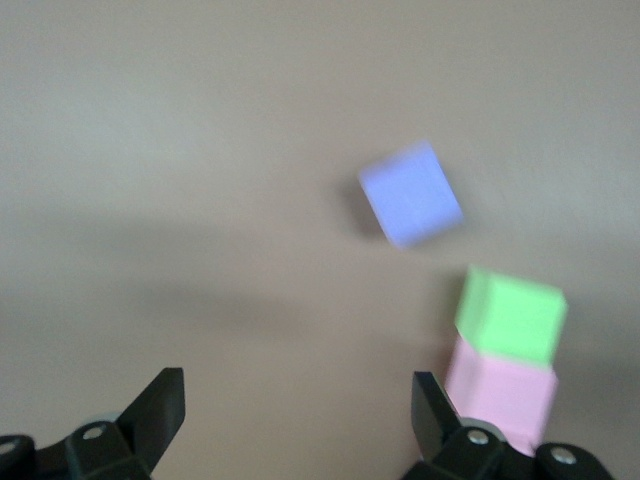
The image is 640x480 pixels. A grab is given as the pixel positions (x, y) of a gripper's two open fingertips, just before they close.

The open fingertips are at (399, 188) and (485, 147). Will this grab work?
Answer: No

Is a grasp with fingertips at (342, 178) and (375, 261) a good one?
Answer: No

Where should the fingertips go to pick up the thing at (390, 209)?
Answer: [[362, 218], [450, 176]]

